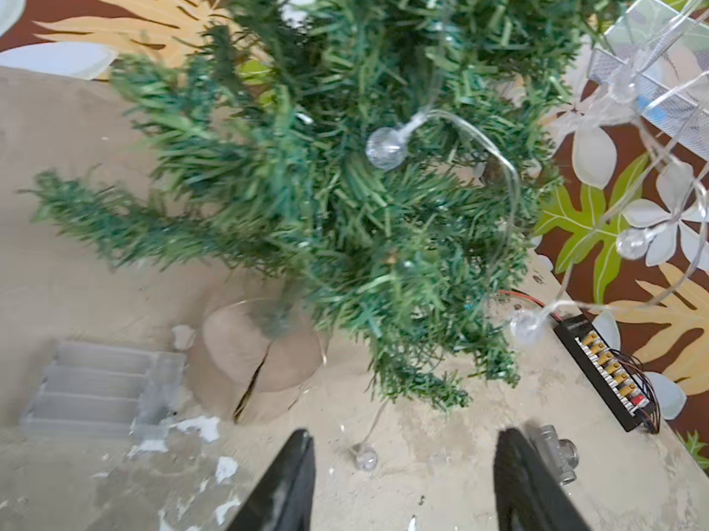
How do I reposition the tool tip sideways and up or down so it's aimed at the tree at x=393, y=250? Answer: 4 millimeters to the left, 11 millimeters up
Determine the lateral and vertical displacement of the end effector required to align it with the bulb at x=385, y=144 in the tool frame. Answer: 9 millimeters to the left, 33 millimeters up
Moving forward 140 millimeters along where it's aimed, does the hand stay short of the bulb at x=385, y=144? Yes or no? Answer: No
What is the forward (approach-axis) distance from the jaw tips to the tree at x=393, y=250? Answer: 65 millimeters
